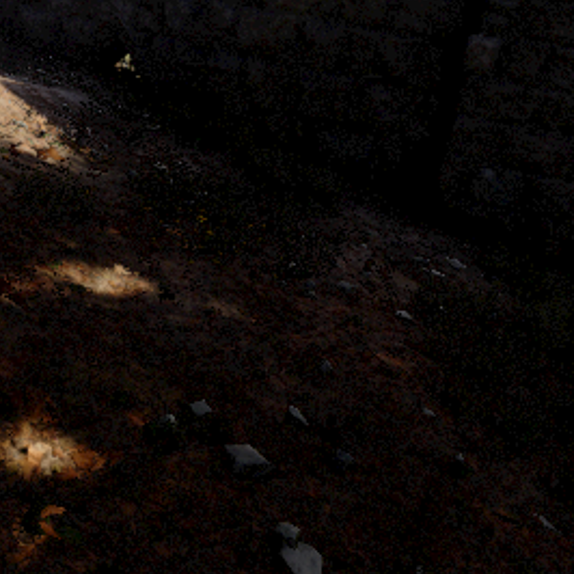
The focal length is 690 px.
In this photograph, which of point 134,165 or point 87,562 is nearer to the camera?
point 87,562

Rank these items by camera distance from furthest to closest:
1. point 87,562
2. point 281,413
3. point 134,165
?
1. point 134,165
2. point 281,413
3. point 87,562

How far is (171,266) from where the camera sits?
10.9ft

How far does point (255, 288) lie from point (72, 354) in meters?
1.30

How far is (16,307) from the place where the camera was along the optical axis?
2.40 m

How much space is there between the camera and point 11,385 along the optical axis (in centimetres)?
197

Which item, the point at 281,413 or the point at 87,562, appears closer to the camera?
the point at 87,562

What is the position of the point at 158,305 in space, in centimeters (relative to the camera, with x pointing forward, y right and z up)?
(290, -55, -7)

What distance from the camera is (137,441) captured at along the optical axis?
2.05 m

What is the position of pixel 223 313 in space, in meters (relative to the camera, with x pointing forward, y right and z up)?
(3.06, -0.29, -0.11)

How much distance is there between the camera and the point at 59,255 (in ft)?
9.65

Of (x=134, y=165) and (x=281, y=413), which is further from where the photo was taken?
(x=134, y=165)

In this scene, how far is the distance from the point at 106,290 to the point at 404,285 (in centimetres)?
191

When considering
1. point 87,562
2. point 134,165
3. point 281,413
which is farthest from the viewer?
point 134,165

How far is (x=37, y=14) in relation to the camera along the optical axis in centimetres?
716

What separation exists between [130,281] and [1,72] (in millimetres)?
3876

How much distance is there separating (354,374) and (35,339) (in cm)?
127

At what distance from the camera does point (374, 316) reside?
11.8ft

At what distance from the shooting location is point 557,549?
2.39 metres

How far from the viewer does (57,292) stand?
2.58 m

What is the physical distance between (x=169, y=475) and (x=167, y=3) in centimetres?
586

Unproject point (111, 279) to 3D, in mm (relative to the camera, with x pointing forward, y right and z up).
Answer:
(2965, -774, 39)

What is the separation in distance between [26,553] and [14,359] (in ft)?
2.38
